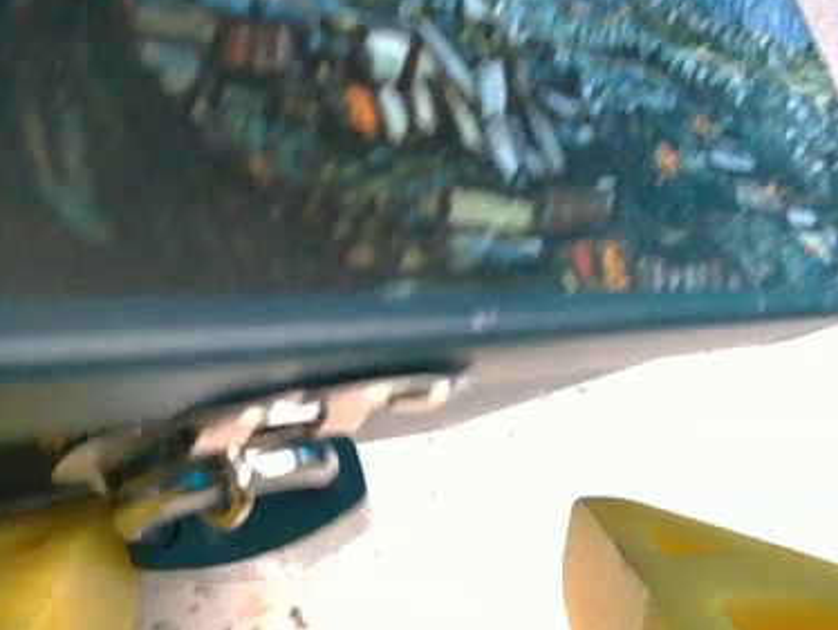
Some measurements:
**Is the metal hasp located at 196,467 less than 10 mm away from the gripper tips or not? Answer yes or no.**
no

